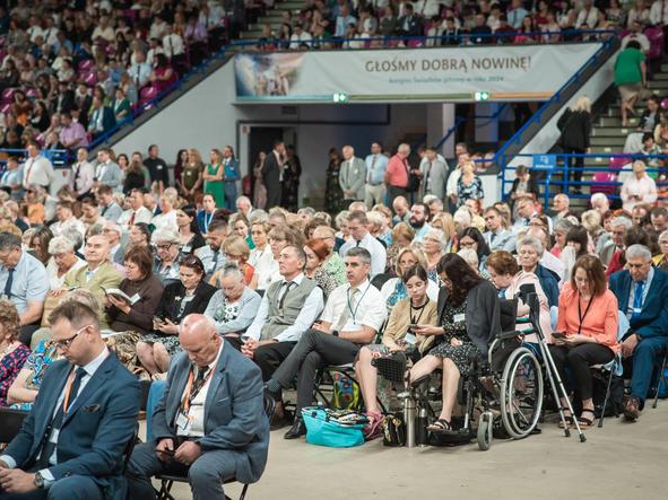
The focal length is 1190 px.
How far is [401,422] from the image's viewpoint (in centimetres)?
777

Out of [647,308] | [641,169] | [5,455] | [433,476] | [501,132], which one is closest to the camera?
[5,455]

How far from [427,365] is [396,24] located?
13.7 m

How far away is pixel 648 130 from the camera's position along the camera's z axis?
16.8m

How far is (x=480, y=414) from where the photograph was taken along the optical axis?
25.3 ft

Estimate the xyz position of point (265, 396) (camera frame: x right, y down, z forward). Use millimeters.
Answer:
(-365, 778, 6317)

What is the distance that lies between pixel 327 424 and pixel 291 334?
3.16ft

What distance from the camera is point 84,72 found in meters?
23.3

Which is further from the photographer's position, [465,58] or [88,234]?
[465,58]

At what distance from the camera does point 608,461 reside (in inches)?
287

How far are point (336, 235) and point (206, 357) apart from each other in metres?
6.07

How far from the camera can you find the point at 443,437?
25.4 feet

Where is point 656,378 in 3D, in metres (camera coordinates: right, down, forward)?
(2.43, 0.97, 8.97)

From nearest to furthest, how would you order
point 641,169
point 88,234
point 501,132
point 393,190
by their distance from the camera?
point 88,234 → point 641,169 → point 393,190 → point 501,132

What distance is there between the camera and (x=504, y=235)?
11.9 meters

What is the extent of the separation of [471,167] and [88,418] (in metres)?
10.9

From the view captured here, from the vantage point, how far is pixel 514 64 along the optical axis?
61.8ft

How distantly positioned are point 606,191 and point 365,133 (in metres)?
8.40

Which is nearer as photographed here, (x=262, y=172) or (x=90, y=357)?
(x=90, y=357)

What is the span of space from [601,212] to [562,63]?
565 cm

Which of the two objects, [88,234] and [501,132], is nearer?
[88,234]

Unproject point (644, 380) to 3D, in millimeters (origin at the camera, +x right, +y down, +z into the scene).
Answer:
(2242, 946, 8578)

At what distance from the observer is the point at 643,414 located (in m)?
8.55
